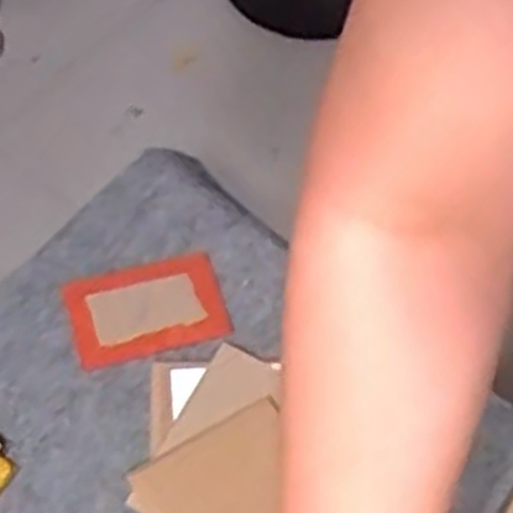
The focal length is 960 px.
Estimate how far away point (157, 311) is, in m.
0.691
